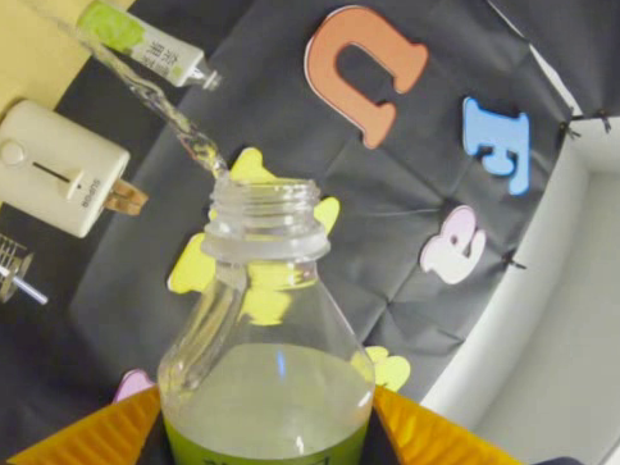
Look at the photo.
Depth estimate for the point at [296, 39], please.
about 773 millimetres

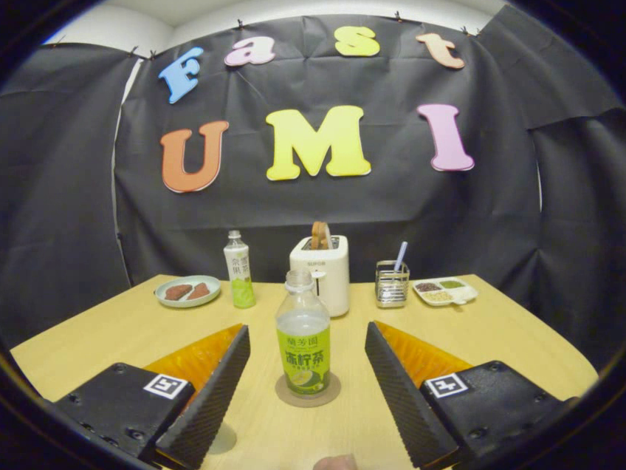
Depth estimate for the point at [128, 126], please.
about 784 millimetres

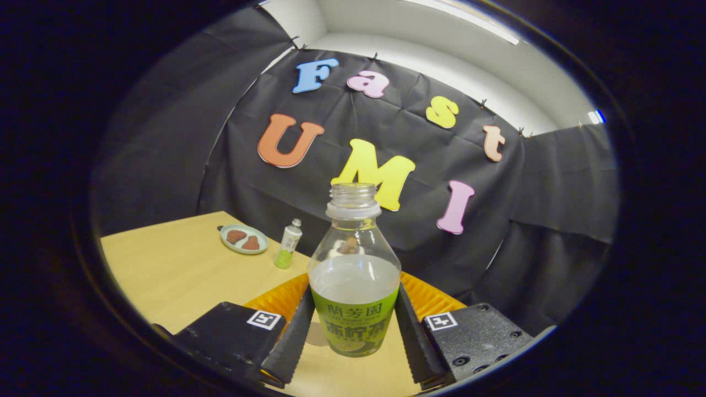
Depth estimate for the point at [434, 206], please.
about 837 millimetres

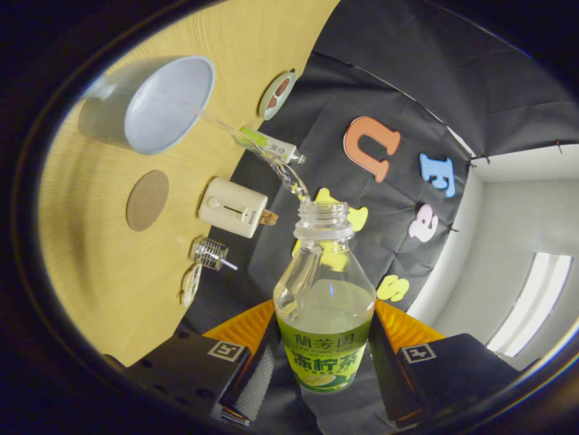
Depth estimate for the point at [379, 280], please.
about 991 millimetres

